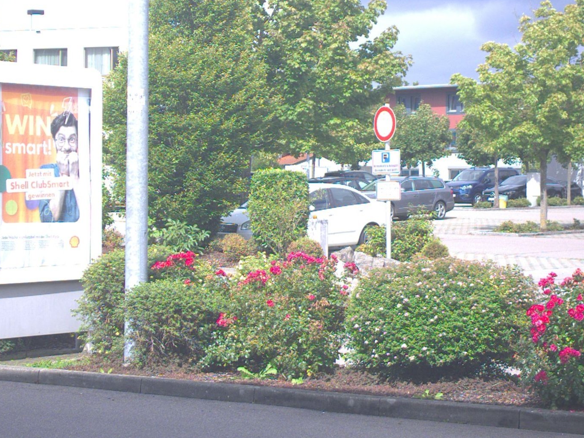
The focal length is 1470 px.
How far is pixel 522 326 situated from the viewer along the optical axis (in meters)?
10.4

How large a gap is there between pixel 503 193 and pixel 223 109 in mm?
39270

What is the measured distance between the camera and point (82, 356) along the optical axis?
1387 centimetres

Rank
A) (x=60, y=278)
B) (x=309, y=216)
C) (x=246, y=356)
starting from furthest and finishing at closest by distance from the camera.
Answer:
(x=309, y=216)
(x=60, y=278)
(x=246, y=356)

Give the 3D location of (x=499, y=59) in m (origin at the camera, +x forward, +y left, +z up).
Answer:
(40.48, -5.70, 4.35)

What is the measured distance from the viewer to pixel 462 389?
1028 cm

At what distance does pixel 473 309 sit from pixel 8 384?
3.81m

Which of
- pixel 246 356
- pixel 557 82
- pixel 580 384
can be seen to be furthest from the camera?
pixel 557 82

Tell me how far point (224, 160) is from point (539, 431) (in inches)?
697

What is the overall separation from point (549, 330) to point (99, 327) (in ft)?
18.6

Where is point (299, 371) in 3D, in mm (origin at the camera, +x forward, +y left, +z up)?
(10767, -59, -1109)

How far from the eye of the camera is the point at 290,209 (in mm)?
24723

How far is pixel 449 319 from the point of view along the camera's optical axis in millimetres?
10199

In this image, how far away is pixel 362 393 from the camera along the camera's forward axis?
10.3 metres

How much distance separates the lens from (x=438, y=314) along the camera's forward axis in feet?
33.5

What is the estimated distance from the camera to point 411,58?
33.1 metres

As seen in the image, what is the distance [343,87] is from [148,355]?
19802 mm

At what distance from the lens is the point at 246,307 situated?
11779 millimetres

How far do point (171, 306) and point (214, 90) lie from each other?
15.2 meters

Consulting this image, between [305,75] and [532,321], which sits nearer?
[532,321]

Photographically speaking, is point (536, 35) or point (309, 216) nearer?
point (309, 216)

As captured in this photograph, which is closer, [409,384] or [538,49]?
[409,384]

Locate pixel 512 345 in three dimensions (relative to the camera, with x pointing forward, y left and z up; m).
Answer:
(10.44, -1.56, -0.89)
